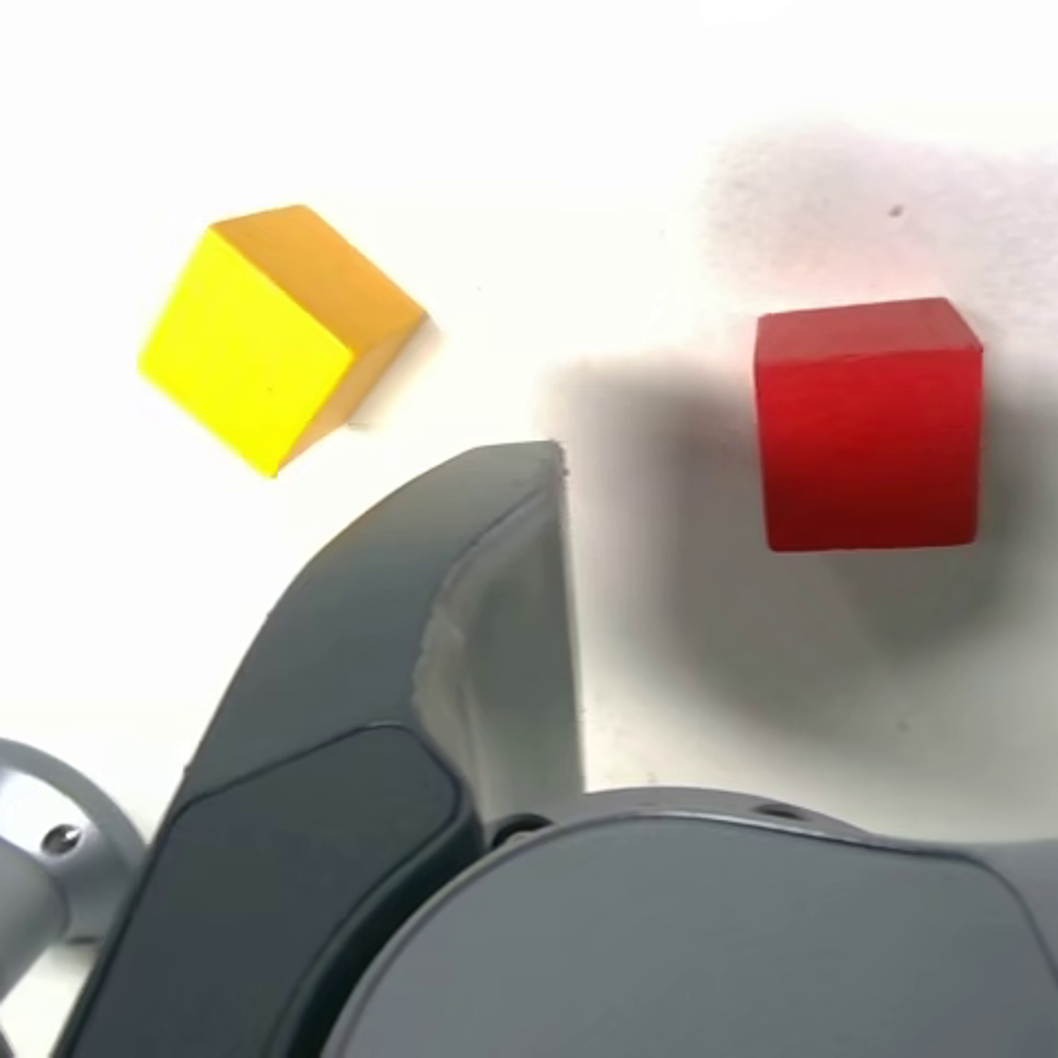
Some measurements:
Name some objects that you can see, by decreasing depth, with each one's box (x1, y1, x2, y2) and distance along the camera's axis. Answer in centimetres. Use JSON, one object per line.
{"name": "yellow cube", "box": [141, 205, 425, 476], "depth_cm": 17.9}
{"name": "red cube", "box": [756, 298, 983, 551], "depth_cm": 15.9}

